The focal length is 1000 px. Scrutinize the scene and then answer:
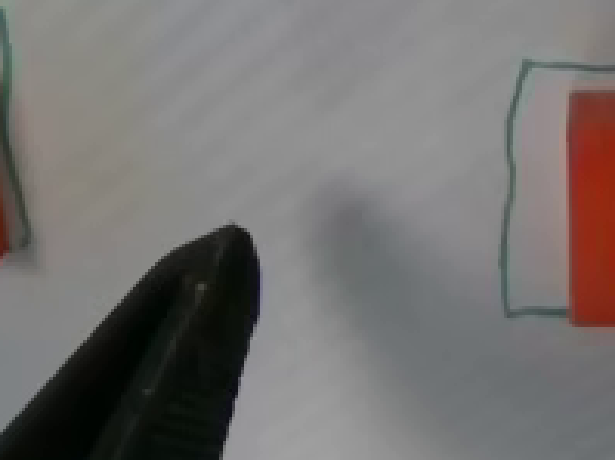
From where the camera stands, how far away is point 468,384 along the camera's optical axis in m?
0.154

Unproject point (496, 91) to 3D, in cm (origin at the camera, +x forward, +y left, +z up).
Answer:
(13.4, -2.6, 1.9)

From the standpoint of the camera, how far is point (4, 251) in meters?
0.161

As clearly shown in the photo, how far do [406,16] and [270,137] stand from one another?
26 mm

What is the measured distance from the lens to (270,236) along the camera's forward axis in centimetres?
15.2

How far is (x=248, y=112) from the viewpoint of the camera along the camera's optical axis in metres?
0.145

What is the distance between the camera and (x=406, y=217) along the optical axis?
145 millimetres

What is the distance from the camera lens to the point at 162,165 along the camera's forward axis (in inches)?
5.95

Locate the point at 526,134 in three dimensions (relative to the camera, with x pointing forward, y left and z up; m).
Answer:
(0.136, -0.030, 0.013)

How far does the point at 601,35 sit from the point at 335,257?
50mm

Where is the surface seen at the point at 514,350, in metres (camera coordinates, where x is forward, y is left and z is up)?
(0.150, -0.032, -0.018)

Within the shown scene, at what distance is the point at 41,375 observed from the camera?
0.172 m

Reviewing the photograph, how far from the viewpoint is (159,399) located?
99mm

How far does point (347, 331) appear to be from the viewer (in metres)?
0.155

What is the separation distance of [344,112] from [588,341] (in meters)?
0.049

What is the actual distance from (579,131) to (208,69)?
0.052 metres
